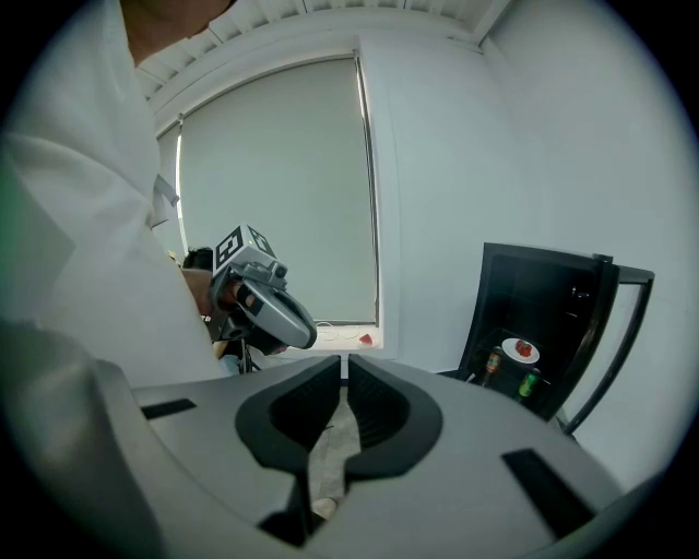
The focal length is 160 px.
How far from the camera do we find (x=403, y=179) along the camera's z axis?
2.578 feet

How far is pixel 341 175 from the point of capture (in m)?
0.955

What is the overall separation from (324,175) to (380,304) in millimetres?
911

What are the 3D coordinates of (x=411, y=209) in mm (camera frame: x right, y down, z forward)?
(333, -368, 820)

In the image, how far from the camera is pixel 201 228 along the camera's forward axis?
3.827 feet

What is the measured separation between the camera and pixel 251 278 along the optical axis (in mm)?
189

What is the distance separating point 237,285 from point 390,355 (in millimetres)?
1096

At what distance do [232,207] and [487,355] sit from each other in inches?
74.15

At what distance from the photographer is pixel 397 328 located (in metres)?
0.993

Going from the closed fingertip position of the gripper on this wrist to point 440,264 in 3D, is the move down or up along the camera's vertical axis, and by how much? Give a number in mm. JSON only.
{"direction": "up", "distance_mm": 126}

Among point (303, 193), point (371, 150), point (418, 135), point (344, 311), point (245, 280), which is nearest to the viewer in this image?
point (245, 280)

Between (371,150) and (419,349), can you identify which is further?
(419,349)

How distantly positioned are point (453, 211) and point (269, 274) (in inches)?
38.40

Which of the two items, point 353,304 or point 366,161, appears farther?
point 353,304

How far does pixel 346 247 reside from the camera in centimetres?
106.9

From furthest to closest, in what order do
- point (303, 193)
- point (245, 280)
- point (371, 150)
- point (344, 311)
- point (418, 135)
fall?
point (344, 311)
point (303, 193)
point (371, 150)
point (418, 135)
point (245, 280)

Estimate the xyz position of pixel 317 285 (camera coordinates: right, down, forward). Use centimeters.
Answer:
(-22.9, 5.8, 116.0)

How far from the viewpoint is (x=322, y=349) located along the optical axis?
1.096 metres

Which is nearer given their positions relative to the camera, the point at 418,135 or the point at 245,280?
the point at 245,280

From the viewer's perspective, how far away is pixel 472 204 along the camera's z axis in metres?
0.772

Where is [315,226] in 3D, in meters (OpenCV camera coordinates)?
(-0.227, -0.338, 1.056)

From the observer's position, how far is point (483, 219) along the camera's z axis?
78.3cm

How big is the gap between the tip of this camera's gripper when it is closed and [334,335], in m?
1.135

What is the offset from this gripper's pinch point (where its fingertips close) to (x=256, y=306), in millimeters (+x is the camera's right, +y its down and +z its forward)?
(-98, -20, 64)

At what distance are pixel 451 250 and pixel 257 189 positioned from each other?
1360 millimetres

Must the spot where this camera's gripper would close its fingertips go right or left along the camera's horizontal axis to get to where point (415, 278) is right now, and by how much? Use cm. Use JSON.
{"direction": "right", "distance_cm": 38.8}

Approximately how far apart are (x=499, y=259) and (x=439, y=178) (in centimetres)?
58.4
